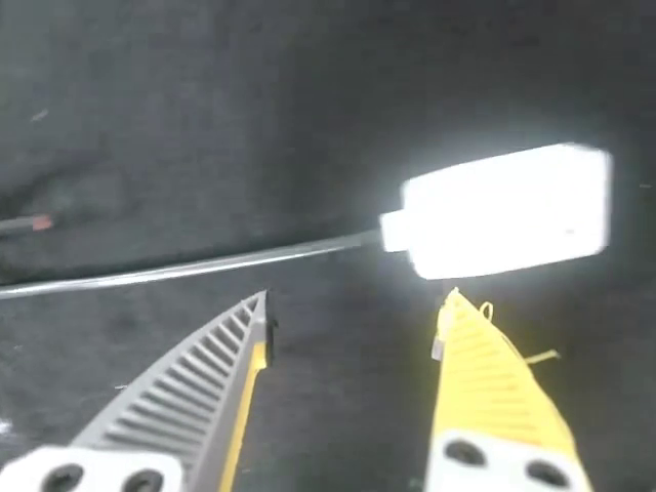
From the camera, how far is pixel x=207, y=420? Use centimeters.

8.5 cm or so.

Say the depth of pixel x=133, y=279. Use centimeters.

15.9 cm, roughly.

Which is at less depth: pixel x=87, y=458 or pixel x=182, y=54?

Pixel x=87, y=458 is closer.

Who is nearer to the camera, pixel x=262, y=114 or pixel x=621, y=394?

Pixel x=262, y=114 is closer.

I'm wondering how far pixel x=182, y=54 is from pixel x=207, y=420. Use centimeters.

Roughly 10.3 cm.

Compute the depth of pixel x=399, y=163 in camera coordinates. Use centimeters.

Close to 14.8 cm.

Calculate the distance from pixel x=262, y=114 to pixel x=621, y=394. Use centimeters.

Looks like 16.8 cm.

